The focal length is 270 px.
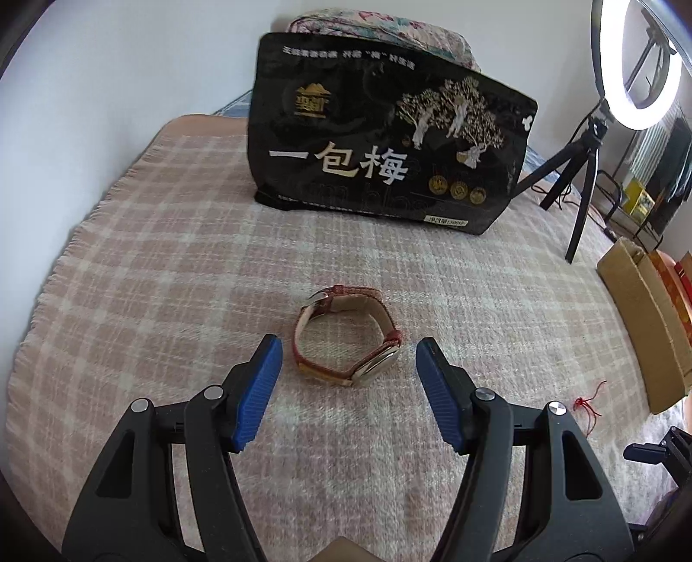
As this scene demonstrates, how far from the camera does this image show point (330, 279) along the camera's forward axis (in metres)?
0.181

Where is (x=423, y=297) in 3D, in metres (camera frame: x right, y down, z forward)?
(0.054, 0.018, 0.184)

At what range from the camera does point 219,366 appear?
0.128 meters

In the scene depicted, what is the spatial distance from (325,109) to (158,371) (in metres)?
0.206

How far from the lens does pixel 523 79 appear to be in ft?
3.341

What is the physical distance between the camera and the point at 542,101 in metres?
1.098

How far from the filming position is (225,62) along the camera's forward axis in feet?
1.352

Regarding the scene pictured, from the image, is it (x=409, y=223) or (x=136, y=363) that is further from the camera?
(x=409, y=223)

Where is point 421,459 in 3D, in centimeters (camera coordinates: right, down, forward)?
(4.0, 10.0, 11.3)

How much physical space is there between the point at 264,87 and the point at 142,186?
17.7 cm

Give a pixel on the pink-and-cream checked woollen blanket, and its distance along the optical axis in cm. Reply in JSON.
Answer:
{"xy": [173, 242], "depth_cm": 17.6}

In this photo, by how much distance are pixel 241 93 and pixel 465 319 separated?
2.468 feet

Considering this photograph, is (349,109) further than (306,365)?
Yes

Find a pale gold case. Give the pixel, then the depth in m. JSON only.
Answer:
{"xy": [376, 365], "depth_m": 0.131}

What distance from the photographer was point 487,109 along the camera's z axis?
16.4 centimetres

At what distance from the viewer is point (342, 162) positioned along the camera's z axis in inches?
7.86

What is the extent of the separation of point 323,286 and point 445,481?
0.144m

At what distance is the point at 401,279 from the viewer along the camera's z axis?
0.629ft

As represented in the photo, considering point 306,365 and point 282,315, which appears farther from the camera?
point 282,315
